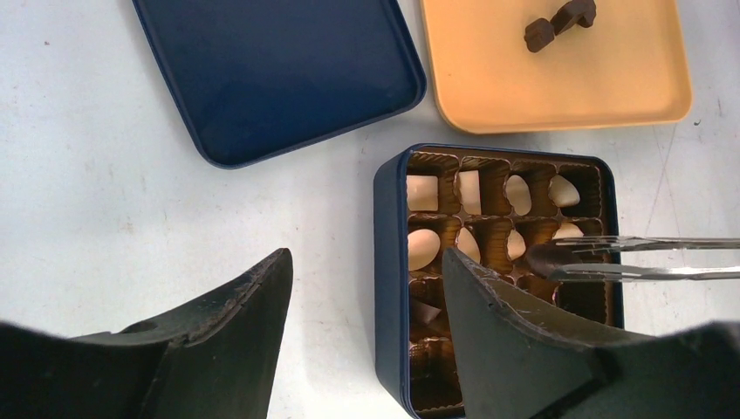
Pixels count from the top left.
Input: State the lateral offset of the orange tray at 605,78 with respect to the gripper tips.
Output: Approximately 0.242 m right.
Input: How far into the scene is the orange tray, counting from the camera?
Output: The depth is 0.381 m.
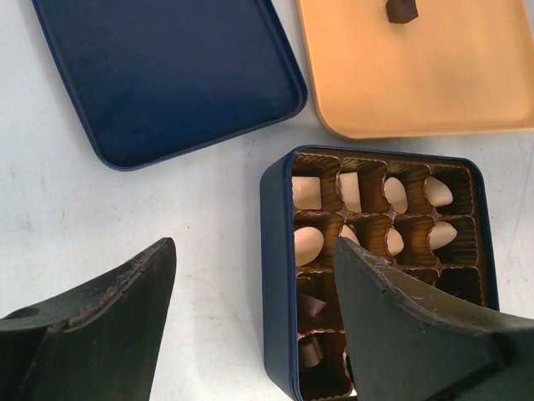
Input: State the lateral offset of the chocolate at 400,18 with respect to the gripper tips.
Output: Approximately 0.150 m right.
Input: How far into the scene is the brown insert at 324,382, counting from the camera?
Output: The depth is 0.267 m.
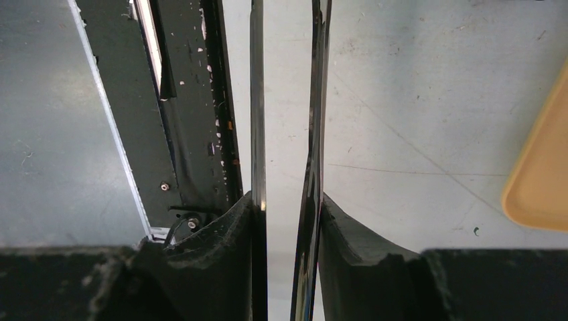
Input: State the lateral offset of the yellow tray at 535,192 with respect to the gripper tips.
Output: Approximately 0.229 m right.
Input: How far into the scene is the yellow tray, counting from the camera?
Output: The depth is 0.262 m.
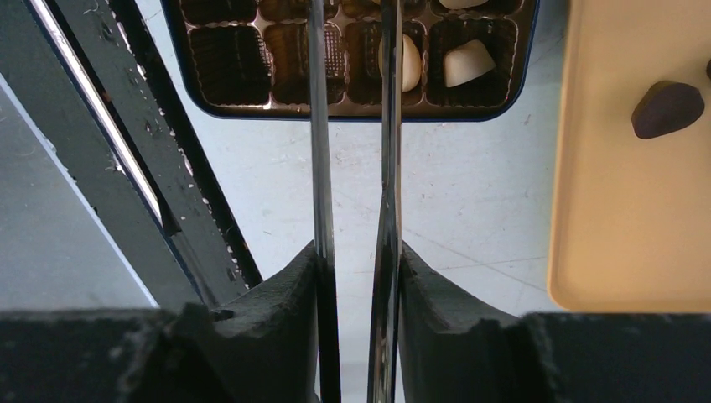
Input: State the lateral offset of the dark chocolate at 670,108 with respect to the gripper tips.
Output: Approximately 0.178 m right.
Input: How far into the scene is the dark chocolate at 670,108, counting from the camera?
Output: The depth is 0.203 m.
